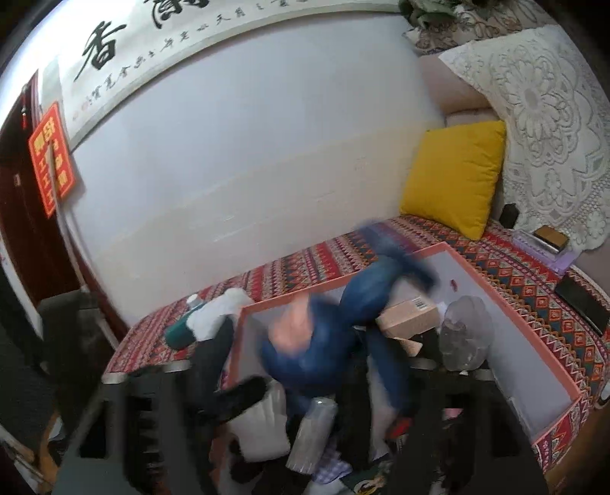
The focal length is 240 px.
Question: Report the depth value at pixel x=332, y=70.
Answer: ~617 millimeters

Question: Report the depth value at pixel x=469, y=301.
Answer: ~241 millimeters

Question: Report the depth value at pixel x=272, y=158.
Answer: ~728 millimeters

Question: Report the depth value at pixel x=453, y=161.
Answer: ~551 millimeters

